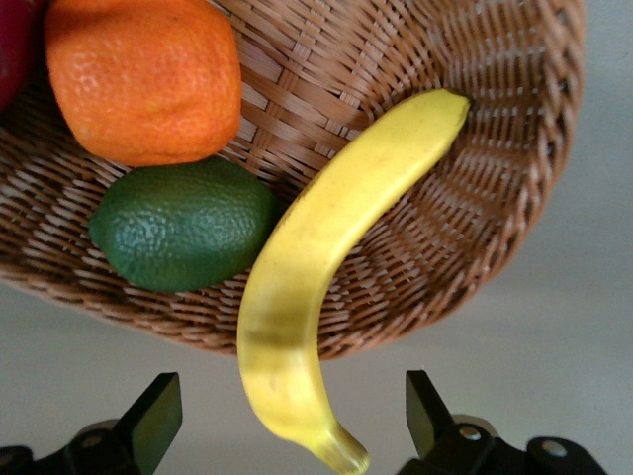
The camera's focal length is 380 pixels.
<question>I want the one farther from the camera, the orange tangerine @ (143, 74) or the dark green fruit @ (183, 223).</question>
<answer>The dark green fruit, I'd say.</answer>
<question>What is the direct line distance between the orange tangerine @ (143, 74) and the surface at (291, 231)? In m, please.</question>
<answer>The distance is about 0.082 meters.</answer>
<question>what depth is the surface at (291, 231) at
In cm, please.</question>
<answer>17.1 centimeters from the camera.</answer>
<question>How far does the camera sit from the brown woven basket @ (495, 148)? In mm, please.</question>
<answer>That's 175 millimeters.</answer>
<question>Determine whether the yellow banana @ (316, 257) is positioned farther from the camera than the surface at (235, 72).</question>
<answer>yes</answer>
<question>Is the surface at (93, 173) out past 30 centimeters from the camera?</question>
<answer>no</answer>
